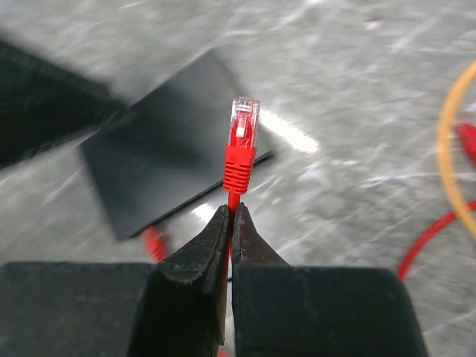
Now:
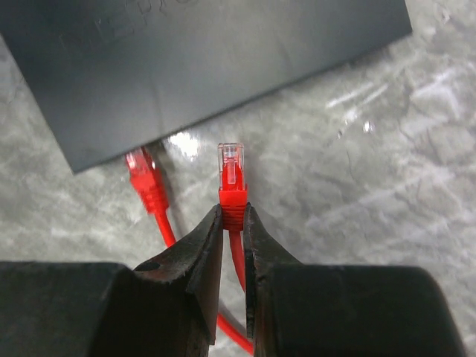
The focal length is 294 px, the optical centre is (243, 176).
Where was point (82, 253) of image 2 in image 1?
hidden
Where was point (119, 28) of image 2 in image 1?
[137, 167]
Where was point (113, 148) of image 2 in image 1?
[134, 227]
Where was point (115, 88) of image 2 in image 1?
[135, 196]
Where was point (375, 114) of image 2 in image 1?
[279, 193]
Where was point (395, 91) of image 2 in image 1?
[287, 178]
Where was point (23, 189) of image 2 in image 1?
[91, 259]
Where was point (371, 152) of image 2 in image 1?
[281, 216]
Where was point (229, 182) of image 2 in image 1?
moved
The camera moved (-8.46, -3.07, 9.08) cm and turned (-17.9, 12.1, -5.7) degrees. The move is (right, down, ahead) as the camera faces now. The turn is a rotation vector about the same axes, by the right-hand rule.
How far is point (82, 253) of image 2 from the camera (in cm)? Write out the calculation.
Same point in image 1: hidden, so can't triangulate
Depth by eye ≈ 17.7 cm
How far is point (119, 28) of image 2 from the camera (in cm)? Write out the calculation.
Same point in image 1: (137, 167)
Lens distortion: small
With the camera's turn undone = (137, 167) rotated by (17.9, -12.1, 5.7) degrees = (55, 48)
Disparity in x = 55 - 119 = -64 px
Pixels from centre = 55 - 243 = -188 px
Depth = (focal length · move right - pixels from centre · move ahead) / disparity = (294 · (-8.46) - (-188) · 9.08) / (-64) = (-2487.24 - (-1707.04)) / (-64) = -780.2 / (-64) = 12.2 cm
